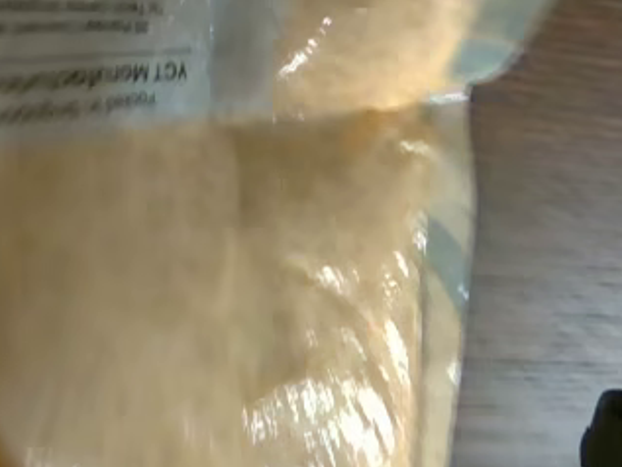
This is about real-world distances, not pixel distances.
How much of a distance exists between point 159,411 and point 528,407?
0.281 feet

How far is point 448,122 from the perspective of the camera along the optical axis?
12.3 cm

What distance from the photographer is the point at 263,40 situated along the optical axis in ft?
0.369

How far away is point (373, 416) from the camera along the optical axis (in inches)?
5.75

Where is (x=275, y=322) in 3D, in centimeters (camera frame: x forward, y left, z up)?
(13.4, 0.8, -1.8)

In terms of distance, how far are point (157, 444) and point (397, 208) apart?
73 mm

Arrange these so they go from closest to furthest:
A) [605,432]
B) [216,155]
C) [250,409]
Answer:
[605,432], [216,155], [250,409]

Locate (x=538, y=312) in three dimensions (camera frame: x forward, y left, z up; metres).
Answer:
(0.144, -0.050, -0.017)

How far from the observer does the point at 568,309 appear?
145 mm

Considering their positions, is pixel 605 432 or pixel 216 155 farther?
pixel 216 155

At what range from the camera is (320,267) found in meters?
0.131

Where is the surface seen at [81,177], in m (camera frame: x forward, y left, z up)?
(0.118, 0.043, 0.011)

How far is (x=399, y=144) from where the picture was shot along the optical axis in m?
0.123

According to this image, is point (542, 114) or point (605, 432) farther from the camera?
point (542, 114)

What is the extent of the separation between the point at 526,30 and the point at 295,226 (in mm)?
57

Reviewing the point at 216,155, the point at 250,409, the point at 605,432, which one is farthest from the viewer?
the point at 250,409

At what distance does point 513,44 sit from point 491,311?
0.057m

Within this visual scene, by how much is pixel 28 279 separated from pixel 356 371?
71 millimetres

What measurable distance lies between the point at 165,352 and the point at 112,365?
0.037ft

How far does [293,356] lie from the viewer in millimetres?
137

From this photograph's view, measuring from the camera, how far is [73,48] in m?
0.108

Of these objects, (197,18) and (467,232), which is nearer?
(197,18)

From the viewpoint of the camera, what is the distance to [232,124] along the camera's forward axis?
118 millimetres
